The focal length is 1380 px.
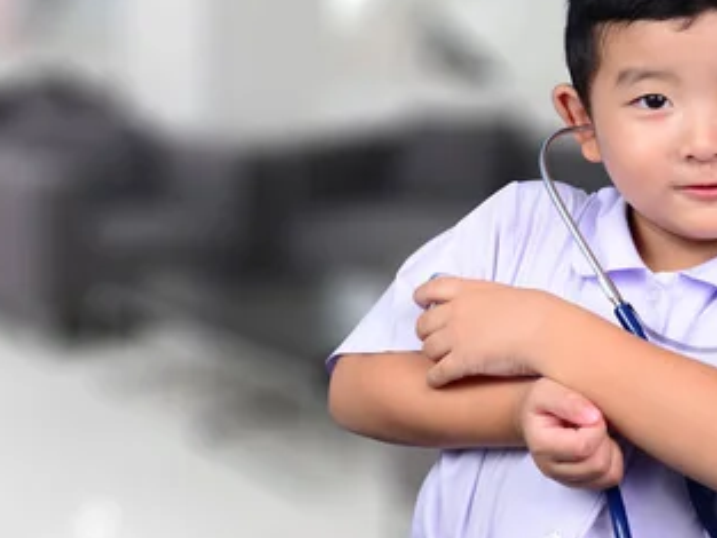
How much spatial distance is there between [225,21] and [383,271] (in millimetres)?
5172

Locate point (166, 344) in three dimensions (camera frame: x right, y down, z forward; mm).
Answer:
(-632, 248, 4514)

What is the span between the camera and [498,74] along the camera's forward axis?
8.71ft

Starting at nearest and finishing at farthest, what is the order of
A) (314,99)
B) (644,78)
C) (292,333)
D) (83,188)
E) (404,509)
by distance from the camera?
(644,78) → (404,509) → (292,333) → (83,188) → (314,99)

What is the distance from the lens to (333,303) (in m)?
2.44

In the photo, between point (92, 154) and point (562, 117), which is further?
point (92, 154)

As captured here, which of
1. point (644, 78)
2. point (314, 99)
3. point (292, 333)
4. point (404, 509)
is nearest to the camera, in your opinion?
point (644, 78)

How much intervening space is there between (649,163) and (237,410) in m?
3.27

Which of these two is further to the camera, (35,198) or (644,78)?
(35,198)

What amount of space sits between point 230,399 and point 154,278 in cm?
40

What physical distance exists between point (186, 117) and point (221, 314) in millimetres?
2695

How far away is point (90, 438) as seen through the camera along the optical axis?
358 centimetres

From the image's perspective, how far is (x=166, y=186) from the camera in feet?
16.3

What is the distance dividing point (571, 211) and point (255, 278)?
3.31 m

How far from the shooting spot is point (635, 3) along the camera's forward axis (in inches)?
21.3

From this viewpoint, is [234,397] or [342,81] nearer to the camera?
[234,397]

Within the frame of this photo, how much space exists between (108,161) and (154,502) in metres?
1.96

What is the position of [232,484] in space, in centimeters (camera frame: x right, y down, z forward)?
(-30, 51, 327)

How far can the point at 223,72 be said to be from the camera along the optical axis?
590 cm

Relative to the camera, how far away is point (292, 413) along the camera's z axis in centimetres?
382

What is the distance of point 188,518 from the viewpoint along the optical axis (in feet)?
10.0

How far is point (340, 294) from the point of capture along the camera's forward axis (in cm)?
202

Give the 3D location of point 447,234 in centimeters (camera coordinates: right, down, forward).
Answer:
(4, -2, 63)
